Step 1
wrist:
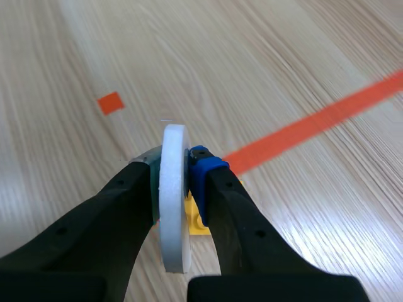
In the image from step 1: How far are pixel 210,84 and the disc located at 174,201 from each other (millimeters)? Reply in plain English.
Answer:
distance from pixel 210,84 to the disc located at 174,201 is roughly 173 millimetres
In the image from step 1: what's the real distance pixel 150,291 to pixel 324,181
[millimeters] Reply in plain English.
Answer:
Measured in 3D, the distance from pixel 150,291 to pixel 324,181 is 161 millimetres.
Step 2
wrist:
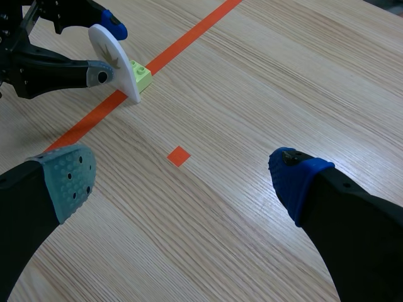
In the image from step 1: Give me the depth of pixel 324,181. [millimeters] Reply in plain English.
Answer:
In camera coordinates, pixel 324,181 has a depth of 208 millimetres.
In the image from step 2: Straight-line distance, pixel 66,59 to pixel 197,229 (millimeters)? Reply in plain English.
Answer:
Measured point to point, pixel 66,59 and pixel 197,229 are 208 millimetres apart.
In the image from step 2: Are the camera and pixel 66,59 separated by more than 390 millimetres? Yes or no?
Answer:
No.
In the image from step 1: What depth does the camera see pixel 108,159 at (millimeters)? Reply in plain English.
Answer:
Pixel 108,159 sits 204 millimetres from the camera.
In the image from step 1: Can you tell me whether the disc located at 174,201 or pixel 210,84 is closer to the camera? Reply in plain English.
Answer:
Comparing the disc located at 174,201 and pixel 210,84, the smaller distance from the camera belongs to the disc located at 174,201.
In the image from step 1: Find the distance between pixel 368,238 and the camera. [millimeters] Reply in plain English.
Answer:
The distance between the camera and pixel 368,238 comes out to 192 millimetres.
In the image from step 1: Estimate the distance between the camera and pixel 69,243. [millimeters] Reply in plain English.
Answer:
Pixel 69,243 lies at roughly 61 millimetres from the camera.
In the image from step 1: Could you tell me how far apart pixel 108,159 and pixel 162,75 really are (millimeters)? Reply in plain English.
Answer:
The real-world distance between pixel 108,159 and pixel 162,75 is approximately 98 millimetres.
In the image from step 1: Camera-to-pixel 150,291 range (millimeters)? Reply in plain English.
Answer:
The estimated depth of pixel 150,291 from the camera is 168 millimetres.
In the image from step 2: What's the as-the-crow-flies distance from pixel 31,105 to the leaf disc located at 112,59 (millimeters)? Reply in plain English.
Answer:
The leaf disc located at 112,59 lies at a distance from pixel 31,105 of about 138 millimetres.
